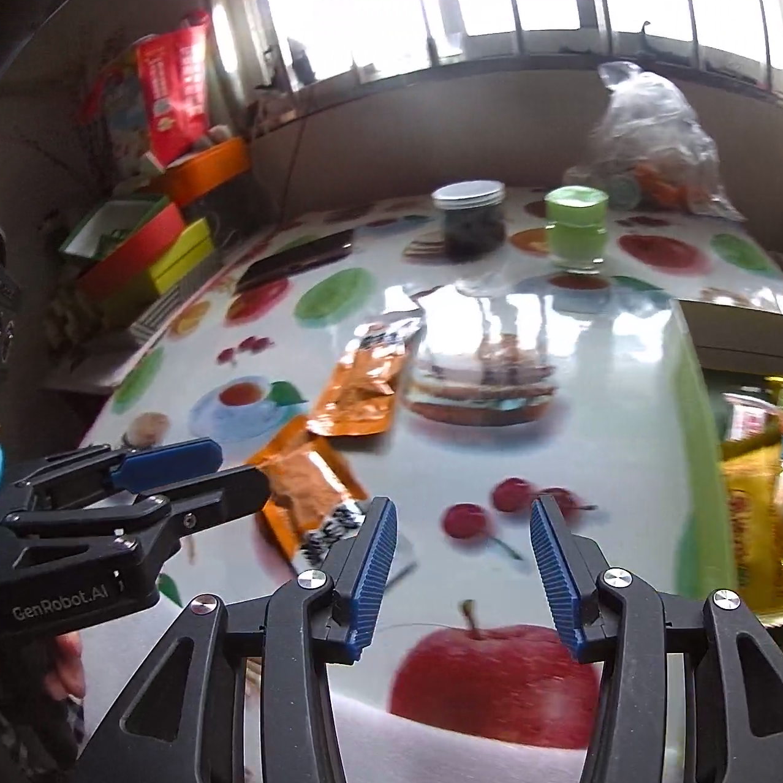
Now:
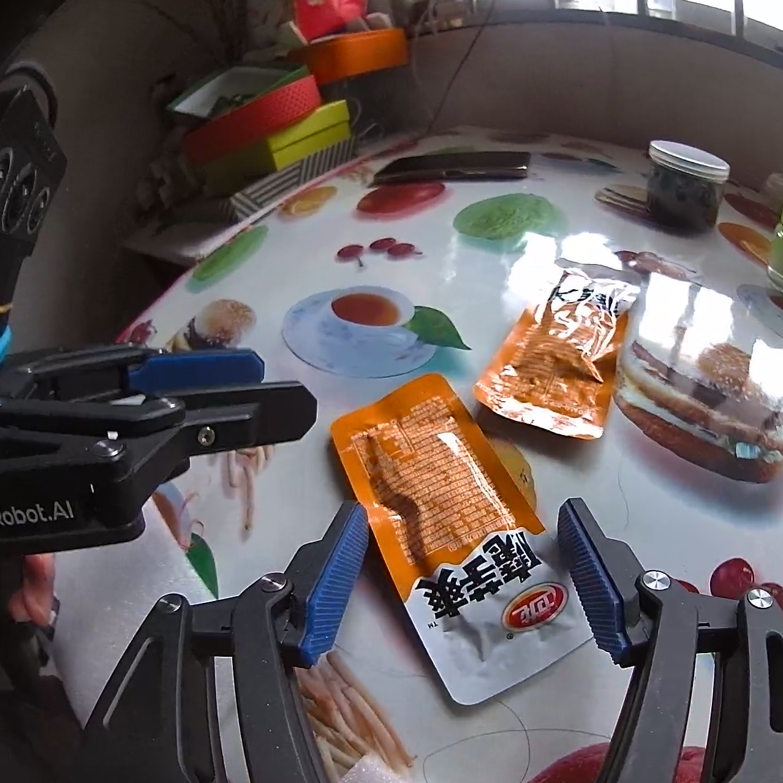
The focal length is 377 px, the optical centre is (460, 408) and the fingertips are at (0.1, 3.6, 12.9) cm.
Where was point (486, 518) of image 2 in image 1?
[332, 497]
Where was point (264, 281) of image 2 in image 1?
[169, 393]
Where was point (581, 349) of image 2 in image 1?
[374, 377]
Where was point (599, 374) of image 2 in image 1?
[389, 389]
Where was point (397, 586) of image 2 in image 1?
[286, 551]
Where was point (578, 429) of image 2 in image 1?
[373, 428]
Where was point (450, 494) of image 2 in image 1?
[310, 487]
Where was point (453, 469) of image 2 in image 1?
[311, 471]
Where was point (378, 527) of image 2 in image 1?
[272, 518]
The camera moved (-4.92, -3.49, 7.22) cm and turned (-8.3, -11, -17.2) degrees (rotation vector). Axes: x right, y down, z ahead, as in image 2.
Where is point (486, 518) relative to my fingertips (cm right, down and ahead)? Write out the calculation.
In image 1: (332, 497)
Lens distortion: small
With the camera's turn undone = (332, 497) rotated by (8.3, 11, 17.2) degrees = (398, 410)
Disparity in y = 410 - 518 = -108 px
Pixels from centre = 410 - 408 = 2 px
Depth = (focal length · move down - pixels from centre · move ahead) / disparity = (377 · (-3.49) - 2 · 7.22) / (-108) = (-1315.73 - 14.44) / (-108) = -1330.17 / (-108) = 12.3 cm
Right of the camera = (x - centre x) · depth / focal length = (486 - 460) · 12.3 / 377 = 0.8 cm
Down from the camera = (y - centre y) · depth / focal length = (518 - 408) · 12.3 / 377 = 3.6 cm
Offset = (right, down, depth) - fingertips = (0.8, 3.6, 12.3) - (0.1, 3.6, 12.9) = (0.7, 0.0, -0.6) cm
Would the fingertips close on that exact spot? yes
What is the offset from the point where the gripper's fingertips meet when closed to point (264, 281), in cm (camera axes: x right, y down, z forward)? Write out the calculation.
In image 1: (169, 393)
Lens distortion: too large to triangulate
Depth by eye ≈ 25.0 cm
Right of the camera ≈ -15.0 cm
Down from the camera ≈ -9.7 cm
Offset = (right, down, depth) - fingertips = (-15.0, -9.7, 25.0) - (0.1, 3.6, 12.9) = (-15.1, -13.3, 12.1) cm
Would the fingertips close on that exact spot? no
